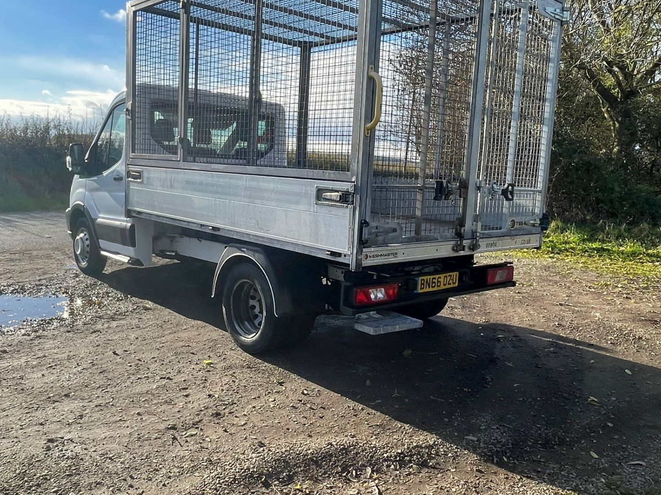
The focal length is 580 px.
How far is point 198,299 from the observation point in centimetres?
706

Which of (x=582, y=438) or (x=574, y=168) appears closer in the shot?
(x=582, y=438)

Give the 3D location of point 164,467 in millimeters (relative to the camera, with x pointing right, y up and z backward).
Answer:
(-931, -1230, -3246)

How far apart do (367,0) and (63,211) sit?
569 inches

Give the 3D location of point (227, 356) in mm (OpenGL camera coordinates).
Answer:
(-899, -956, -5070)

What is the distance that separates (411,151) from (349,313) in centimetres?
133

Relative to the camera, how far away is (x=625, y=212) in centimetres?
1187

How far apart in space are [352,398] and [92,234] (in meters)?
4.88

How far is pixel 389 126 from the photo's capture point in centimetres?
415

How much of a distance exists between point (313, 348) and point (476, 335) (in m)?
1.76

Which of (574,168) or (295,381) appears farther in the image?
(574,168)

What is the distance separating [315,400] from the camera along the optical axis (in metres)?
4.22

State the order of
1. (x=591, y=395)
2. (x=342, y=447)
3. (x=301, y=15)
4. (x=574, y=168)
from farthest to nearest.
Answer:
(x=574, y=168) → (x=301, y=15) → (x=591, y=395) → (x=342, y=447)

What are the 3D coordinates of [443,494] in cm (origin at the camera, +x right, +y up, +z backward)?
(60, -132, -306)

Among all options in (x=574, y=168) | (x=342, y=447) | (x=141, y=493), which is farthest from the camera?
(x=574, y=168)

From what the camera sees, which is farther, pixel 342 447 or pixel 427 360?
pixel 427 360

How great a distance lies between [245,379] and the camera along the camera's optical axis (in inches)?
180

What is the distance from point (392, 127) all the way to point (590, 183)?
31.0 feet

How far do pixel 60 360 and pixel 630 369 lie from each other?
492cm

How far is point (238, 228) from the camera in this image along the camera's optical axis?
4.97m

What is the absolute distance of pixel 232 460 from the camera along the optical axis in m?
3.33

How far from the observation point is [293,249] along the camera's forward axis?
4.39m

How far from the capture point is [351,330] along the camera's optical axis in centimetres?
599
